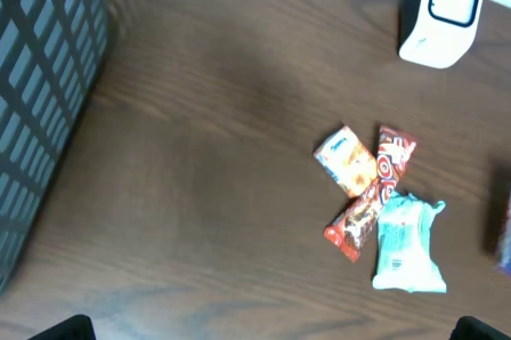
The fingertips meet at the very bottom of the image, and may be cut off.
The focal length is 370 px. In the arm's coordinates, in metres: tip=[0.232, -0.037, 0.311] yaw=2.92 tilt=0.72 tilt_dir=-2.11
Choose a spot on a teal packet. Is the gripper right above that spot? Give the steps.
Teal packet: at (407, 272)
Going straight down, the gripper lands at: (190, 300)
Gap right in the image ≈ 0.244 m
Gap up in the image ≈ 0.032 m
Image right, in the arm's axes = (cos(yaw), sin(yaw)) = (cos(2.92), sin(2.92)) = (-0.976, 0.220)
Image up, in the arm's axes = (-sin(yaw), cos(yaw)) = (-0.220, -0.976)
Move = gap right · image right + gap up · image up = 0.244 · (-0.976, 0.220) + 0.032 · (-0.220, -0.976) = (-0.245, 0.022) m
New position = tip + move = (0.232, -0.037) + (-0.245, 0.022) = (-0.013, -0.015) m
Distance to move = √((-0.245)² + 0.022²) = 0.246 m
Lined up (within 0.02 m)? 0.246 ≥ 0.02, so no
